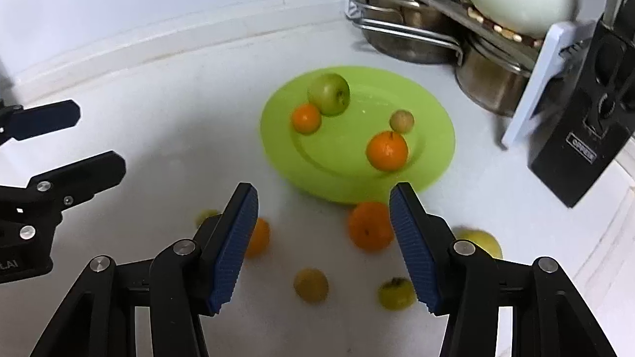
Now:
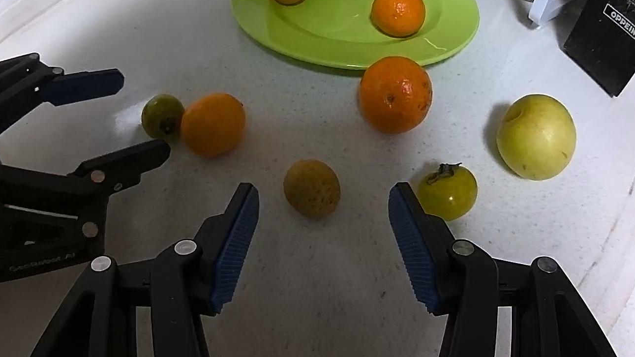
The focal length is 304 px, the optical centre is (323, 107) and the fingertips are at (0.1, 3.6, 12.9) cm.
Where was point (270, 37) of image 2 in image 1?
[287, 167]
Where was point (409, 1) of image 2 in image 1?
[395, 146]
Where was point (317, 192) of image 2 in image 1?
[313, 288]
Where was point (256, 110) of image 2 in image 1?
[274, 226]
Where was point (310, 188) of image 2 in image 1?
[309, 286]
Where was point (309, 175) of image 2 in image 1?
[309, 278]
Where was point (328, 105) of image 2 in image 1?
[326, 230]
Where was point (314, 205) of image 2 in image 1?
[310, 295]
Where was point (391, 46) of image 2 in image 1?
[379, 181]
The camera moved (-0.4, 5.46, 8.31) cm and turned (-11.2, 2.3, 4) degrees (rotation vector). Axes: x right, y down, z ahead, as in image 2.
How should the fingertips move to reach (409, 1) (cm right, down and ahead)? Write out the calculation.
In image 1: (395, 146)
Lens distortion: too large to triangulate
Depth ~ 20.8 cm
Right of the camera ~ 6.3 cm
Down from the camera ~ -7.8 cm
Offset = (right, down, depth) - fingertips = (6.3, -7.8, 20.8) - (0.1, 3.6, 12.9) = (6.2, -11.4, 7.9) cm
Would closing now pinch that exact spot? no
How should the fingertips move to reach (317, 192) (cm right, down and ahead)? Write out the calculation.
In image 1: (313, 288)
Lens distortion: too large to triangulate
Depth ~ 13.3 cm
Right of the camera = (x - centre x) * depth / focal length = (317 - 323) * 13.3 / 304 = -0.3 cm
Down from the camera = (y - centre y) * depth / focal length = (192 - 107) * 13.3 / 304 = 3.7 cm
Offset = (right, down, depth) - fingertips = (-0.3, 3.7, 13.3) - (0.1, 3.6, 12.9) = (-0.4, 0.1, 0.4) cm
Would closing now pinch that exact spot? yes
